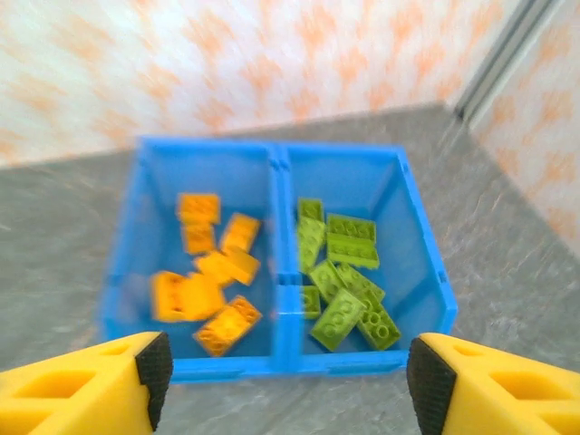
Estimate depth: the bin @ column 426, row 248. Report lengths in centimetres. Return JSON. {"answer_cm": 35.0}
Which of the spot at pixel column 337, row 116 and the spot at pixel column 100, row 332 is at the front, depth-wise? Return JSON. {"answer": "spot at pixel column 100, row 332"}
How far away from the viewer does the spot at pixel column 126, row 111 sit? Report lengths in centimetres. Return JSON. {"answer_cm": 48.7}
